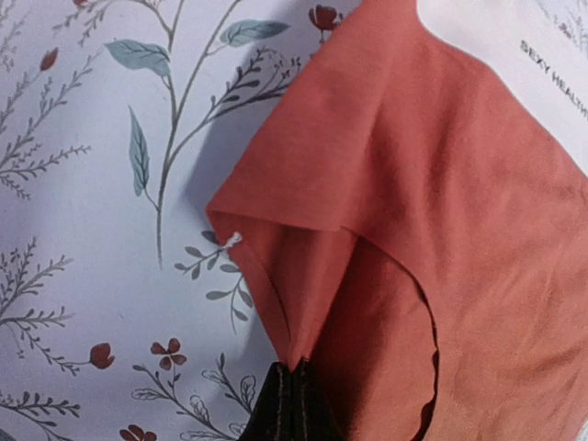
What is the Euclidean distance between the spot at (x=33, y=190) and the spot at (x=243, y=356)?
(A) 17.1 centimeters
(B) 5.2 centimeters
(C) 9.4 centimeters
(C)
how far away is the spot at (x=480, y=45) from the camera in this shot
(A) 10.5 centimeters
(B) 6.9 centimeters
(A)
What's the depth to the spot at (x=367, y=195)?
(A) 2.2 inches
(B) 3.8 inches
(B)
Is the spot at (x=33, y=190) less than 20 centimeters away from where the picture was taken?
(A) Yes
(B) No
(A)
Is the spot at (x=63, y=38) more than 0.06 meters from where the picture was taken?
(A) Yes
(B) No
(A)
